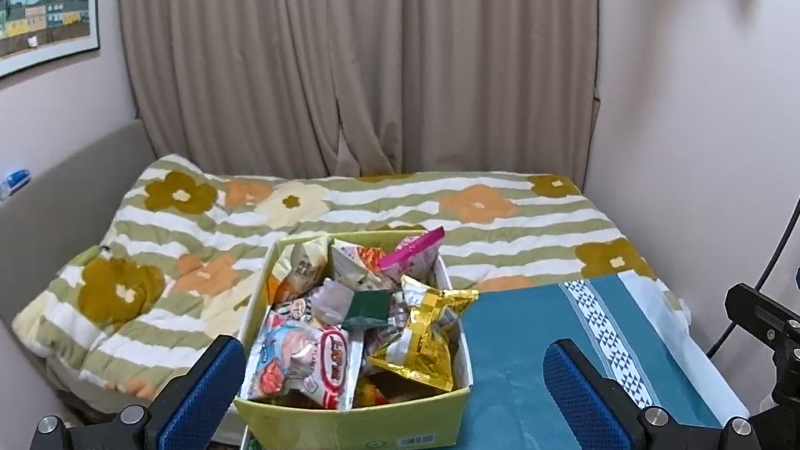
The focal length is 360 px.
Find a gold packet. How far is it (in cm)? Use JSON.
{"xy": [419, 356], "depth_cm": 35.2}
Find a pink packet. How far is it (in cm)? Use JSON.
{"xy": [413, 257], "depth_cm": 51.7}
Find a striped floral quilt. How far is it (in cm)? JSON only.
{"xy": [130, 314], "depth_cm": 79.5}
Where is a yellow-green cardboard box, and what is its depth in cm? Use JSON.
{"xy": [423, 424], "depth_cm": 35.3}
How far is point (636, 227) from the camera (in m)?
1.189
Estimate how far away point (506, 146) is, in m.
1.538
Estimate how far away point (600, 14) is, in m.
1.188
